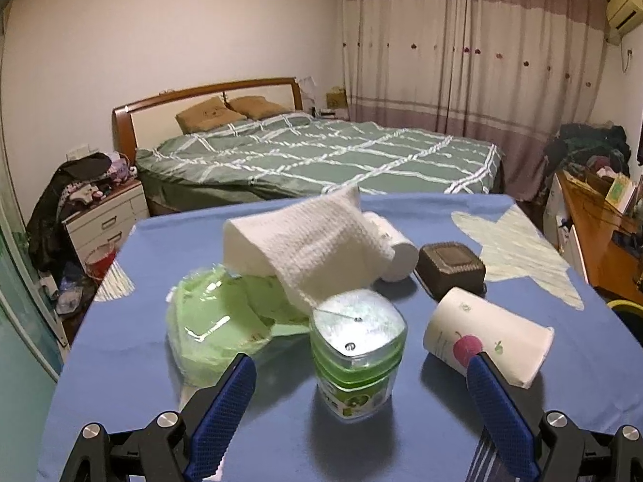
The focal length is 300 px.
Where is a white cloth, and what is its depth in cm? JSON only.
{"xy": [307, 247], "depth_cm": 22.1}
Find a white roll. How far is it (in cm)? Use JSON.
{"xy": [391, 252], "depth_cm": 23.5}
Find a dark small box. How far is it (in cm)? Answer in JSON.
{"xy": [450, 264], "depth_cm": 28.9}
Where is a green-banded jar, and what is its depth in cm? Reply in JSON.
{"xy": [358, 351], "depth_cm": 15.0}
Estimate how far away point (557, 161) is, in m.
1.807
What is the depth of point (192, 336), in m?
0.198
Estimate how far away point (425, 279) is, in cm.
30.4
